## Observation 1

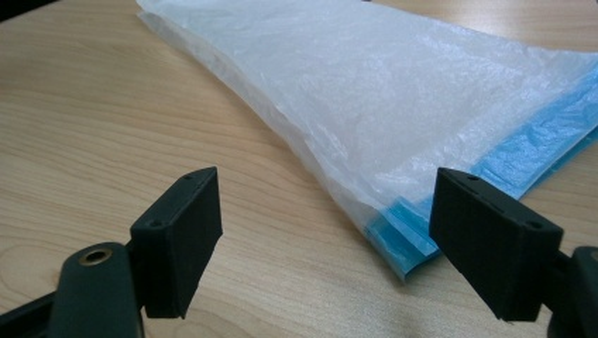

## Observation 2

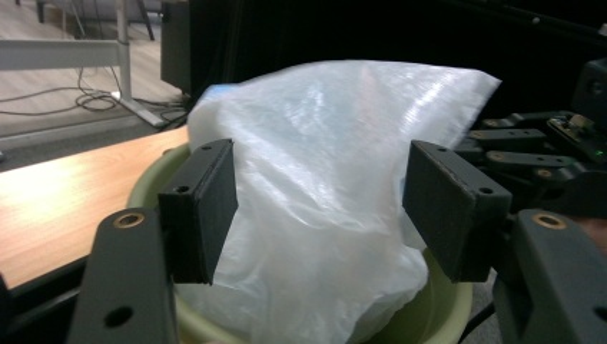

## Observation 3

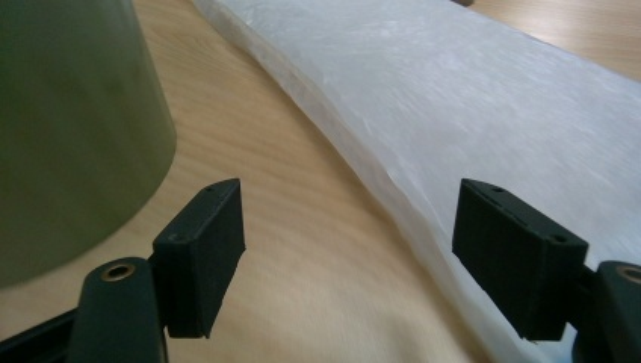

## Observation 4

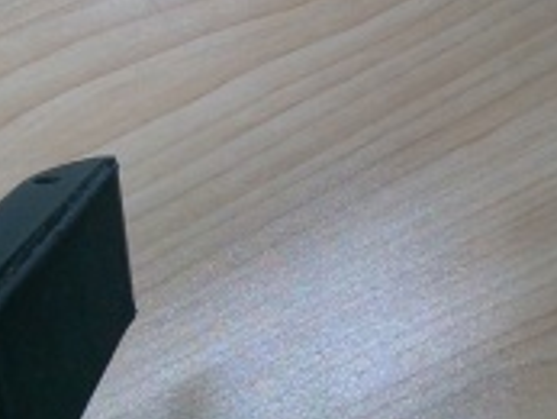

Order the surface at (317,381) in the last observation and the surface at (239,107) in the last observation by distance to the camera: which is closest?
the surface at (317,381) in the last observation

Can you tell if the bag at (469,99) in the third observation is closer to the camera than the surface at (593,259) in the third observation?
no

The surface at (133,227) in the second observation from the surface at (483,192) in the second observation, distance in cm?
roughly 8.7 centimetres

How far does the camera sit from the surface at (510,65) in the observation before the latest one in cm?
roughly 25.7 centimetres

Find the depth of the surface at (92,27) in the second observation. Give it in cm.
roughly 255.3 centimetres

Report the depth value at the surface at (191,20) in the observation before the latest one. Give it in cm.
roughly 33.4 centimetres

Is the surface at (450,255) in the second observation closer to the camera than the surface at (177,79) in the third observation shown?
yes

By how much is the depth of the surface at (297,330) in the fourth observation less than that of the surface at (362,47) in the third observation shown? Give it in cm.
15.5 centimetres

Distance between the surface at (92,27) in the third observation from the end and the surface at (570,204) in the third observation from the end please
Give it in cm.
roughly 327.7 centimetres

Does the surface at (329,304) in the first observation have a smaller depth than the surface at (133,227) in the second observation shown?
no

